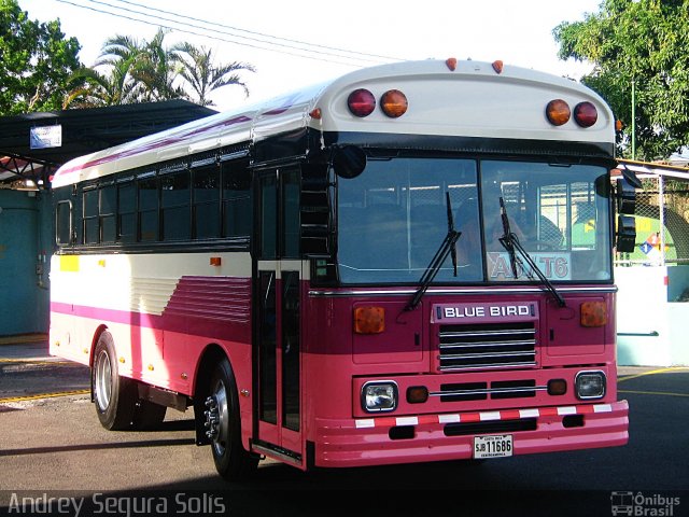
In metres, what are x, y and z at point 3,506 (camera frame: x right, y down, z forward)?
(-2.53, 1.84, 7.79)

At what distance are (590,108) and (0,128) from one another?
56.4ft

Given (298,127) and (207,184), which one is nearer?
(298,127)

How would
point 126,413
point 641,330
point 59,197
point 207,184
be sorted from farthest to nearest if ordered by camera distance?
point 641,330 → point 59,197 → point 126,413 → point 207,184

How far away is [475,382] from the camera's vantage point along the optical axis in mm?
7305

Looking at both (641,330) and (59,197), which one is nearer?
(59,197)

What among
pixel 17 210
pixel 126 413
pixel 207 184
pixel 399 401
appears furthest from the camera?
pixel 17 210

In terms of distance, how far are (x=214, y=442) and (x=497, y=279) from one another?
2.93m

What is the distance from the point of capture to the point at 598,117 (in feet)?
26.1

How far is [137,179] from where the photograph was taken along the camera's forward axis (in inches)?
426

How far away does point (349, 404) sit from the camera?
7.00 metres

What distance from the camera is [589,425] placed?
299 inches

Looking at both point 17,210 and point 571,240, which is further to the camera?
point 17,210

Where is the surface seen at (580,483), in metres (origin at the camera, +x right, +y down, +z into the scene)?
(1.90, 1.81, 8.46)

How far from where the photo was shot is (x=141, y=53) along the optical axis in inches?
1296

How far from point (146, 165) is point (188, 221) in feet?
4.34

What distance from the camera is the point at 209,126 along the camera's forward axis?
920 cm

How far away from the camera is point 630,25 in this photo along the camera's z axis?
3372cm

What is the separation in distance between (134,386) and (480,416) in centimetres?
528

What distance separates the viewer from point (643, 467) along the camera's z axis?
8.97m

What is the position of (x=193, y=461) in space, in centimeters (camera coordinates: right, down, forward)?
(-138, 185, 957)

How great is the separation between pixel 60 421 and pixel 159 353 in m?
2.48

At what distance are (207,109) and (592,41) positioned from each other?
1817cm
